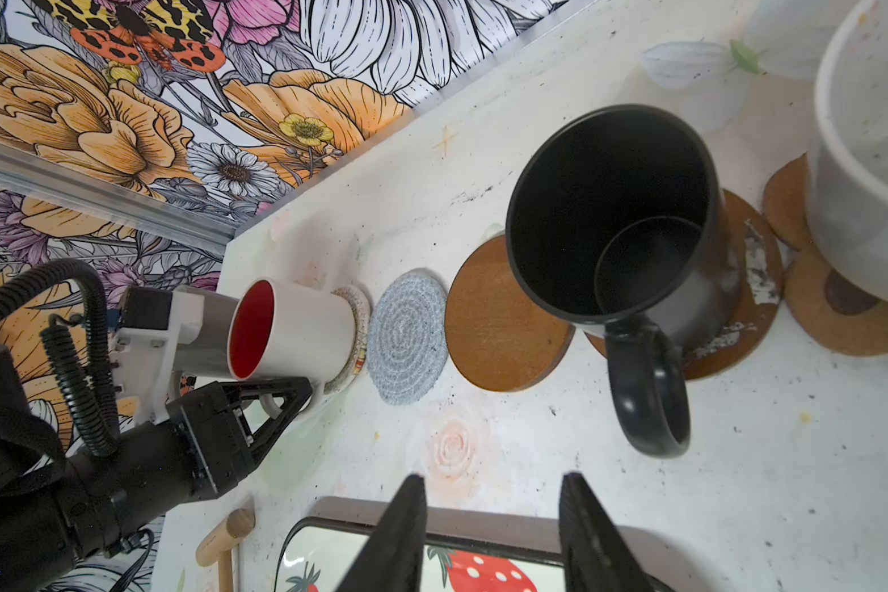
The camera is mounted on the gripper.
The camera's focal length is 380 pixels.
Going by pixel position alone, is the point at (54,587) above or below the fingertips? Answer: below
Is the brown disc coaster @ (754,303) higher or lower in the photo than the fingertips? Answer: higher
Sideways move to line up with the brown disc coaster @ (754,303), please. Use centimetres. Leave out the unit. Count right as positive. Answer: 13.1
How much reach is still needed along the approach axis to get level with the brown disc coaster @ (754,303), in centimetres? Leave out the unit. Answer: 9.8
